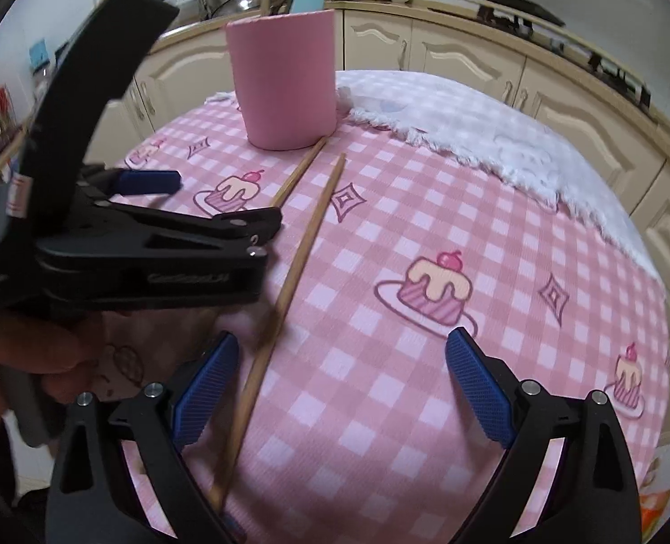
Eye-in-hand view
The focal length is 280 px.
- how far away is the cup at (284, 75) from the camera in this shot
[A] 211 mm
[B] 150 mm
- [B]
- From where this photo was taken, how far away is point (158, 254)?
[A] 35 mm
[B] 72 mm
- [B]
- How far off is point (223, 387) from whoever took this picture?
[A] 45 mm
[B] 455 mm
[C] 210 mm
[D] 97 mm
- [D]
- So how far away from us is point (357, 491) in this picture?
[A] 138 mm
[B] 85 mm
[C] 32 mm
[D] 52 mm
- [B]
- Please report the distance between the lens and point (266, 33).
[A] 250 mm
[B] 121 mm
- [B]
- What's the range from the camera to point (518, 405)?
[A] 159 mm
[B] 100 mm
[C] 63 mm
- [C]
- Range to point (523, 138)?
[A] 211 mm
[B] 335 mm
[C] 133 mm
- [A]
